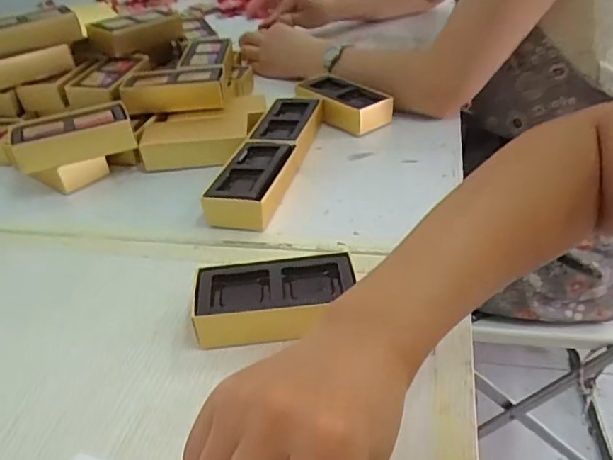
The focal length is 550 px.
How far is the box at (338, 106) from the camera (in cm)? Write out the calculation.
Edges: (295, 88), (391, 121)
Real span ~ 12.0 cm
Span in pixels = sqrt((391 - 295)**2 + (121 - 88)**2) = 102 px
Distance from the camera = focal length * real span / span in pixels = 550 * 12.0 / 102 = 64.7 cm
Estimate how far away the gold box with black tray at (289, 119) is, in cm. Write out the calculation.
Edges: (258, 122), (318, 125)
Real span ~ 6.8 cm
Span in pixels = sqrt((318 - 258)**2 + (125 - 122)**2) = 60 px
Distance from the camera = focal length * real span / span in pixels = 550 * 6.8 / 60 = 62.3 cm
